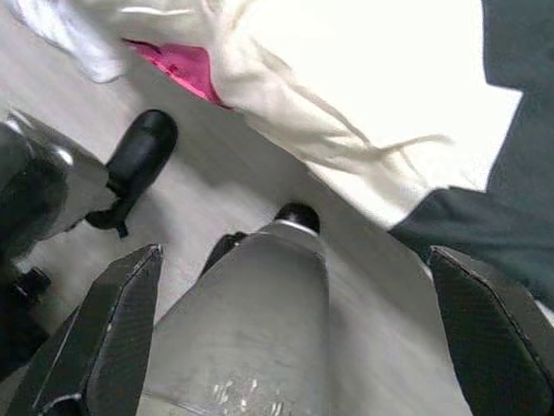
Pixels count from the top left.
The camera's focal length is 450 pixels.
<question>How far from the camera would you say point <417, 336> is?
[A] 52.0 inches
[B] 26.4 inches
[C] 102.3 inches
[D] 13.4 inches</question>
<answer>B</answer>
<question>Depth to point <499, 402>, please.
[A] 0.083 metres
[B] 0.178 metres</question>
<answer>A</answer>
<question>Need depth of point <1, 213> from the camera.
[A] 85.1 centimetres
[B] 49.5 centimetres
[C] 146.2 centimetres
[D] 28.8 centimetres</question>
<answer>D</answer>
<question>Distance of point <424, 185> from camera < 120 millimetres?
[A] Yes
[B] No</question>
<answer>B</answer>
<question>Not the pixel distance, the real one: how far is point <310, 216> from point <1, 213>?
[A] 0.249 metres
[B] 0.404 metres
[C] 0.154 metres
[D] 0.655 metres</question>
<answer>B</answer>
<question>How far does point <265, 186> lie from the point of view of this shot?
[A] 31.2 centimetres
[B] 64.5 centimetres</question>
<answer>B</answer>
